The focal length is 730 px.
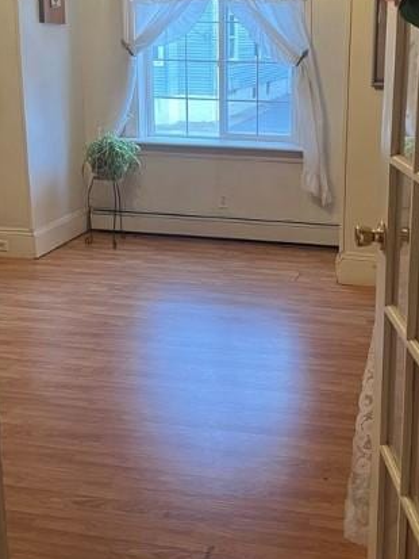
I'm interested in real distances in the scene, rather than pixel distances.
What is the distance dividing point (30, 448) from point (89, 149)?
9.36 feet

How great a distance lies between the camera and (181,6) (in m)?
4.97

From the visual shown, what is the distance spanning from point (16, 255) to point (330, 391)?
2.73 meters

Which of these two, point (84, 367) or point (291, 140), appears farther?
point (291, 140)

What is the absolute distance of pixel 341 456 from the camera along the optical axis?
2637 millimetres

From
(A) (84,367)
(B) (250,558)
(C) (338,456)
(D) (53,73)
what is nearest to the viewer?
(B) (250,558)

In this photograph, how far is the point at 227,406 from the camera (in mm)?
3017

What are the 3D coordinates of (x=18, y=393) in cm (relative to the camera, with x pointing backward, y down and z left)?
(-320, 47, 79)

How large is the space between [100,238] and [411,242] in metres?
4.33

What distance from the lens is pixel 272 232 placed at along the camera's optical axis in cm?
530

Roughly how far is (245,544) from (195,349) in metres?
1.44

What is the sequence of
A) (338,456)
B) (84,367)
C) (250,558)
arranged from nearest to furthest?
(250,558)
(338,456)
(84,367)

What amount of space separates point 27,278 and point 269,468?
2566mm

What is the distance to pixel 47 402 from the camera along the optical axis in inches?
123

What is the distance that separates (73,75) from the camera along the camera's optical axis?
5.27 meters

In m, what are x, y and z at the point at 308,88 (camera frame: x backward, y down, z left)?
(-4.84, -1.30, -0.68)

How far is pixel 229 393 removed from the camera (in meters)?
3.13

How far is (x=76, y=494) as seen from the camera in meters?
2.50

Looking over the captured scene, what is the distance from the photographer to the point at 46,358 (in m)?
3.55

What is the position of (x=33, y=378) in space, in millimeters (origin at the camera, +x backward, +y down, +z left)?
(-3340, 425, 767)

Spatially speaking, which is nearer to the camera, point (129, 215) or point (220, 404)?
point (220, 404)

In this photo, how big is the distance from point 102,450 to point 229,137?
3.09m

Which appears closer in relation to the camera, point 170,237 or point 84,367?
point 84,367
